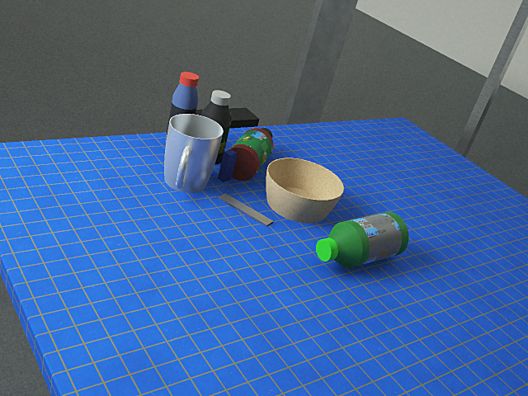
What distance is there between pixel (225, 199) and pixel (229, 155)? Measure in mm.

73 mm

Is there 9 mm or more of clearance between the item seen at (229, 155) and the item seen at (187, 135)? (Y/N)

Y

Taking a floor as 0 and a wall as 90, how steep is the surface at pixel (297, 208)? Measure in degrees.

77°

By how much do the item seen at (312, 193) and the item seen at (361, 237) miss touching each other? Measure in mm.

49 mm

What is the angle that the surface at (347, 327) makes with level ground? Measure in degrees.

0°

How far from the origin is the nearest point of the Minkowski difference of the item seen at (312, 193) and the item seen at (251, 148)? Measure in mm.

21 mm

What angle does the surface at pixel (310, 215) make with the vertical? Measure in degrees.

16°

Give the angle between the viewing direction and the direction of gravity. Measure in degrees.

60°

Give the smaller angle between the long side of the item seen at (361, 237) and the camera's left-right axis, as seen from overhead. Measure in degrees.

35°

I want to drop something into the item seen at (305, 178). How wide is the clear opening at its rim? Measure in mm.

121 mm

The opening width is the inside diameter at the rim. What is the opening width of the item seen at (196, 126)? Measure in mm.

78 mm

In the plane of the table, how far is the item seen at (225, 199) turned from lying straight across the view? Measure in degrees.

34°

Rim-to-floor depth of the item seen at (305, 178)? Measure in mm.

48 mm

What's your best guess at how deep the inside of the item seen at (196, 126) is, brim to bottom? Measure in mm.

95 mm

